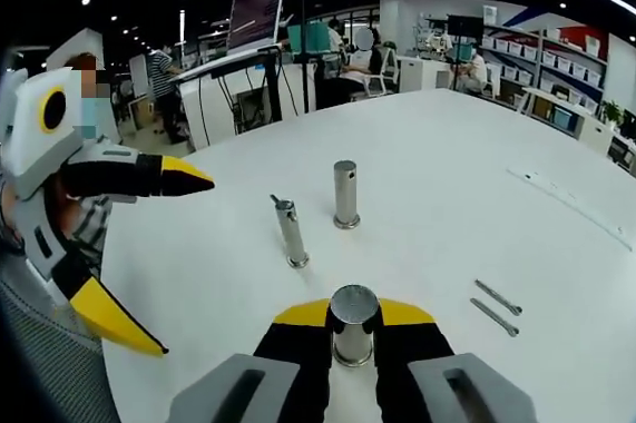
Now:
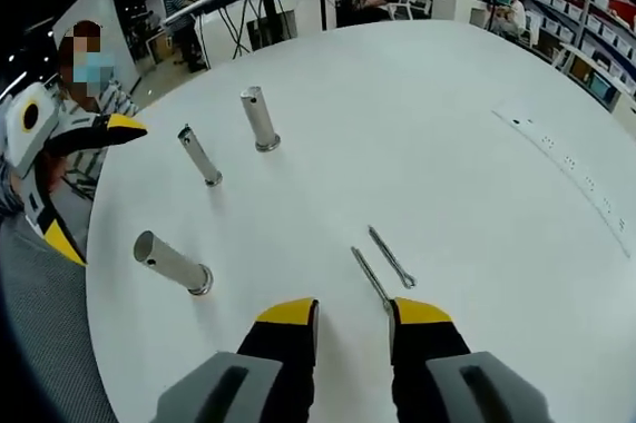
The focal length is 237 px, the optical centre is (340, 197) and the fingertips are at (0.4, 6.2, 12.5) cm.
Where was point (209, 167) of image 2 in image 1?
[300, 247]
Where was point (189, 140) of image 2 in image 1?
[290, 214]
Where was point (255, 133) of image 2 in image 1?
[338, 209]
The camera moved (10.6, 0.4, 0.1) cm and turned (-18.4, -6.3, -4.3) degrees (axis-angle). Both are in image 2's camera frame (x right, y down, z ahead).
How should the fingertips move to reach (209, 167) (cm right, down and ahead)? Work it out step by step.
Same point in image 1: (300, 247)
Lens distortion: too large to triangulate
Estimated depth ≈ 18.8 cm
Right of the camera ≈ -11.7 cm
Down from the camera ≈ -2.7 cm
Offset = (right, down, depth) - fingertips = (-11.7, -2.7, 18.8) - (0.4, 6.2, 12.5) = (-12.1, -8.9, 6.3) cm
If I closed now, would that point be between the fingertips? no
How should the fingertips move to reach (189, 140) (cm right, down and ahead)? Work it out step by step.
Same point in image 1: (290, 214)
Lens distortion: too large to triangulate
Estimated depth ≈ 15.7 cm
Right of the camera ≈ -12.0 cm
Down from the camera ≈ -4.5 cm
Offset = (right, down, depth) - fingertips = (-12.0, -4.5, 15.7) - (0.4, 6.2, 12.5) = (-12.4, -10.7, 3.2) cm
If I closed now, would that point be between the fingertips? no
